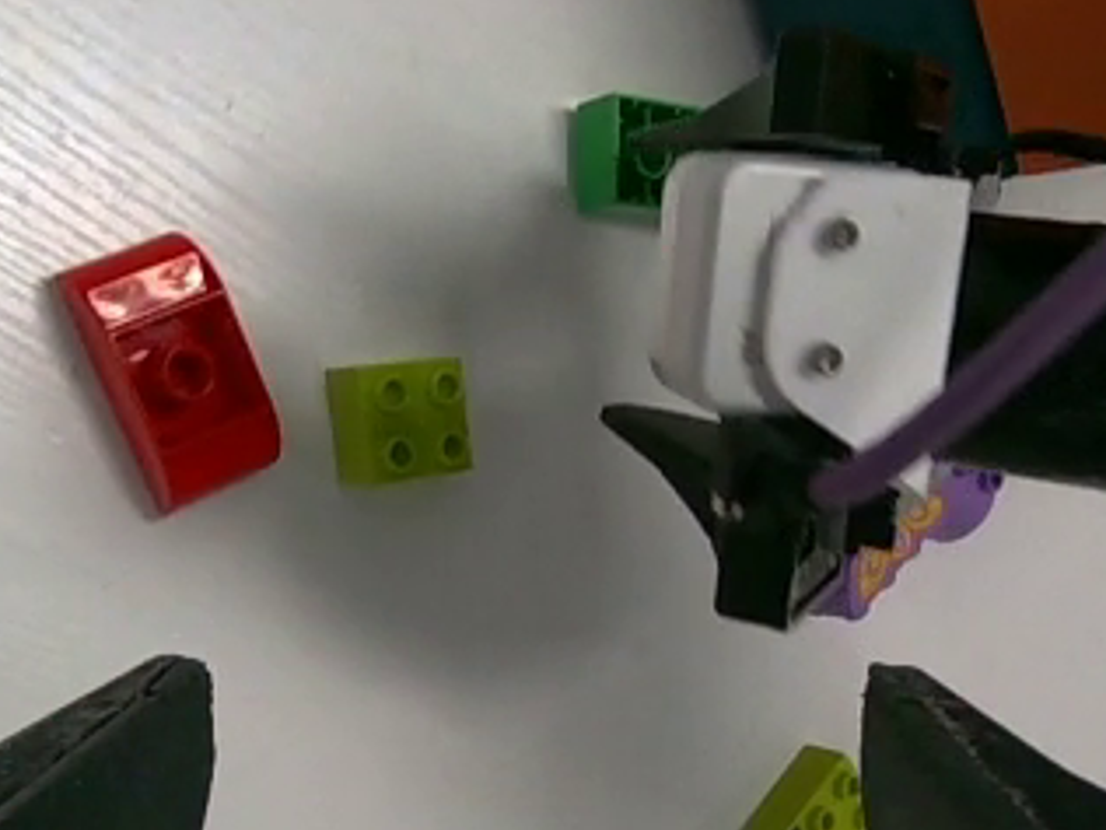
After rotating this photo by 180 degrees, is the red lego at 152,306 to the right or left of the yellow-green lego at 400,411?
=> right
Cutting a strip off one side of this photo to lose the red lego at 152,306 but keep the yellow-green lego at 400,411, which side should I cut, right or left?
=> left
